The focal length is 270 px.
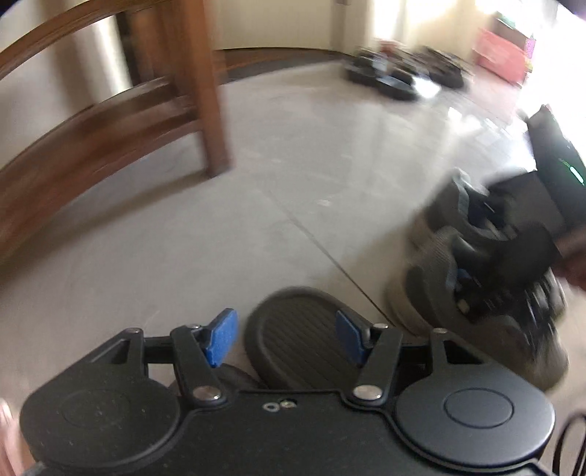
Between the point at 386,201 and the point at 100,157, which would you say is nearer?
the point at 100,157

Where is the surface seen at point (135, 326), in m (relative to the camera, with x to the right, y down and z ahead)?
(-0.148, 0.075, 0.227)

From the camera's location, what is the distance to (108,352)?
0.072 meters

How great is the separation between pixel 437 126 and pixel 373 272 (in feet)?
1.310

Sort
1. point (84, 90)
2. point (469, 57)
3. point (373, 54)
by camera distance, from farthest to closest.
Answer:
point (469, 57)
point (373, 54)
point (84, 90)

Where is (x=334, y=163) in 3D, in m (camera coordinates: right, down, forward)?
(0.064, -0.120, 0.363)

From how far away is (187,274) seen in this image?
0.261 m

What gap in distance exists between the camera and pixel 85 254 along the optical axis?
27.5cm

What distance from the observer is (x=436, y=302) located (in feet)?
0.583

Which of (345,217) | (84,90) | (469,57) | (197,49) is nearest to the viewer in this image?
(197,49)

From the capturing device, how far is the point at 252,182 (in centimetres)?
34.0

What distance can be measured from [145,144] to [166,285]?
15.8 centimetres

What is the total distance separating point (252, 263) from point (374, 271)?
12.2cm

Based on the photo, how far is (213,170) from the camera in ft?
1.117

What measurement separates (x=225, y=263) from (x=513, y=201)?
0.268 m

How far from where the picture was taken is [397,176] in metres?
0.349

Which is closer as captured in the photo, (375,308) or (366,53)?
(375,308)

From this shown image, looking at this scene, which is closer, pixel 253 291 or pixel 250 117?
pixel 253 291

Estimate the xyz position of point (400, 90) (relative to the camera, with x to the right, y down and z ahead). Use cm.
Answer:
(26.3, -37.2, 51.5)

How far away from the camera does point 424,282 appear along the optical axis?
0.183m

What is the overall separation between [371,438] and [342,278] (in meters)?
0.216

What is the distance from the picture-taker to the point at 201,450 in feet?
0.134

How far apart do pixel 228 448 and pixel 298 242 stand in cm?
24.6
